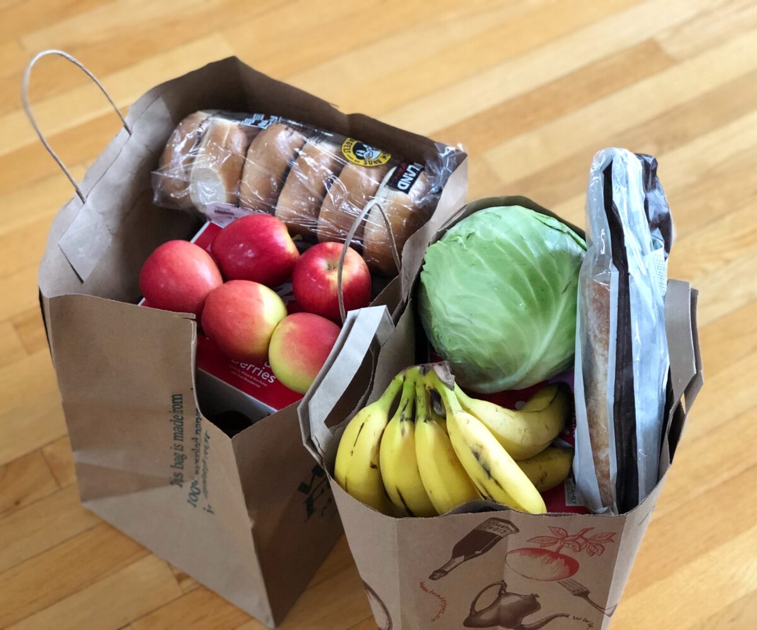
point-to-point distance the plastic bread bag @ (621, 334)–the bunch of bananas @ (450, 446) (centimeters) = 15.5
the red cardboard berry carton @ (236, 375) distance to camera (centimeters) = 109.8
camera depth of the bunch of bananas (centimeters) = 94.7
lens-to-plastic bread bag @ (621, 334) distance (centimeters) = 93.7
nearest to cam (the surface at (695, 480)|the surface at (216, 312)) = surface at (216, 312)
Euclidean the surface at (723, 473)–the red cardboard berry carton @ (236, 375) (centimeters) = 52.1
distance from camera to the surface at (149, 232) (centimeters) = 122.6
